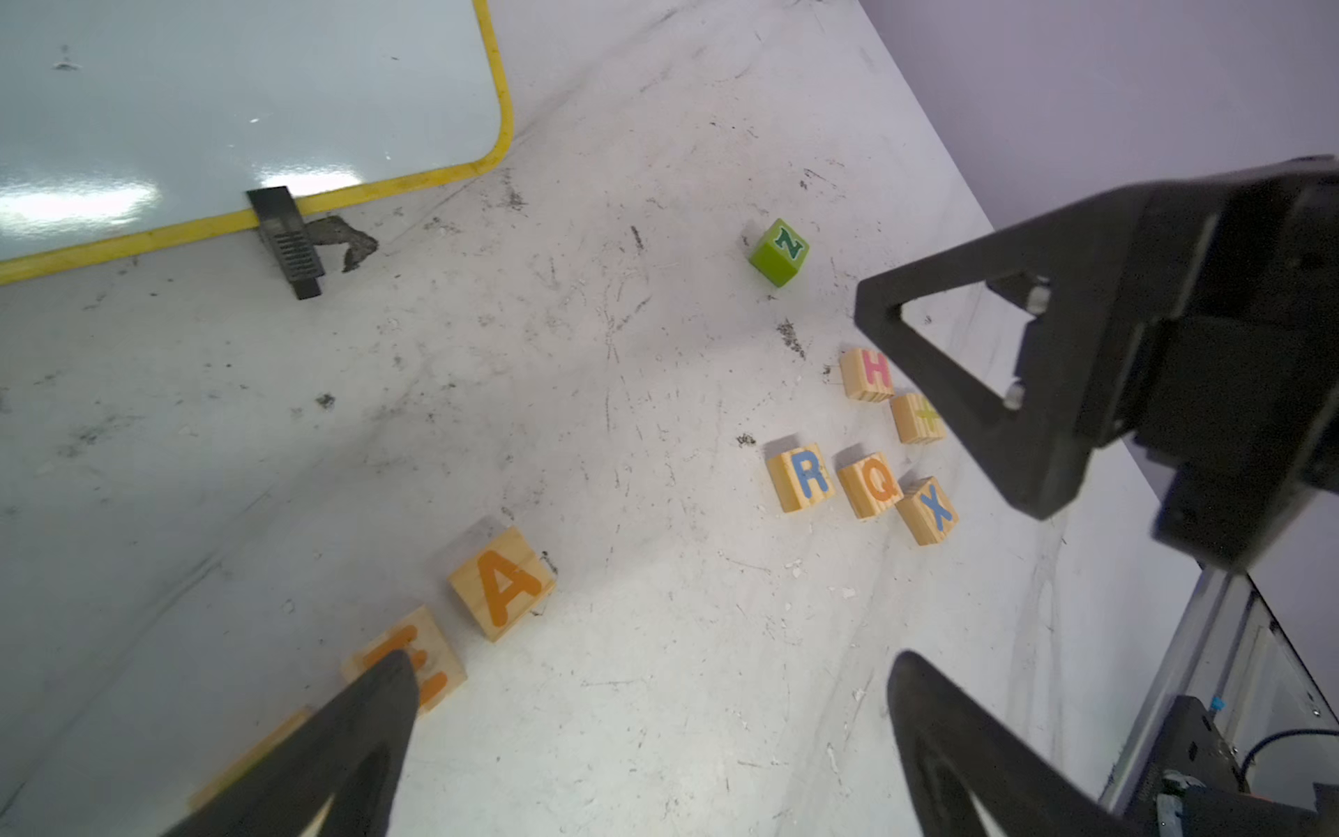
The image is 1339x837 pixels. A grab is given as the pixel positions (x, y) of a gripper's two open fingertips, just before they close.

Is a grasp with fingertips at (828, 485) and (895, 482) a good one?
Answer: Yes

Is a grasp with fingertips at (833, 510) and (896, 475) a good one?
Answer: Yes

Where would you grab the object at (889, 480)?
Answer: [[837, 430], [880, 552]]

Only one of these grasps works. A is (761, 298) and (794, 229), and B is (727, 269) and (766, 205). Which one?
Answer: A

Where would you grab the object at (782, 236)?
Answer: [[747, 232], [802, 283]]

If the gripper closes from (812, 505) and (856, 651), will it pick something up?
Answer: No

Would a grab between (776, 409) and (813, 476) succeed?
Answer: No

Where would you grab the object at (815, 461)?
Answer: [[772, 440], [810, 524]]

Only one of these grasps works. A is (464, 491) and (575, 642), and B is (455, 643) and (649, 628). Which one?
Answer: A

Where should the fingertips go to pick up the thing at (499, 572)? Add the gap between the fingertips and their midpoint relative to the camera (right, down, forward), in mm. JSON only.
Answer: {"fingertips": [[441, 635], [552, 538]], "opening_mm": 53, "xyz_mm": [-65, 65, 193]}

